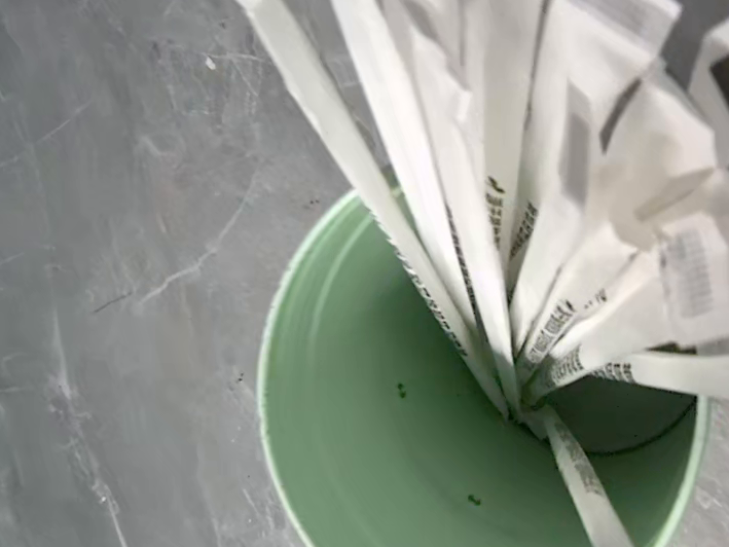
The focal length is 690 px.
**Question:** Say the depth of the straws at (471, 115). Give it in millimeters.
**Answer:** 100

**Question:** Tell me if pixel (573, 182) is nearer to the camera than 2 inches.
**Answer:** Nope

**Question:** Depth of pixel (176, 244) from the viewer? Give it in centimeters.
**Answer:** 38.3

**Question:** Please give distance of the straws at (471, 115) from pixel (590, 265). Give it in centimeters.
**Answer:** 2.7

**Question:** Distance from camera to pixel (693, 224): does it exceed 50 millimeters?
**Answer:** Yep

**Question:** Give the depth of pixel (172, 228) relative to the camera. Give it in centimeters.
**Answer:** 38.4

